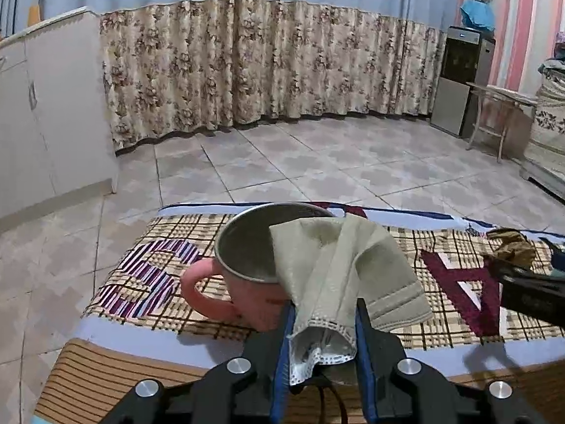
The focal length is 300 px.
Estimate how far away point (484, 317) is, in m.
0.22
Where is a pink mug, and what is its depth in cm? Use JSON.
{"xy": [242, 258], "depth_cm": 19.1}
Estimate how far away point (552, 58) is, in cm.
152.4
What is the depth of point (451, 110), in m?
2.43
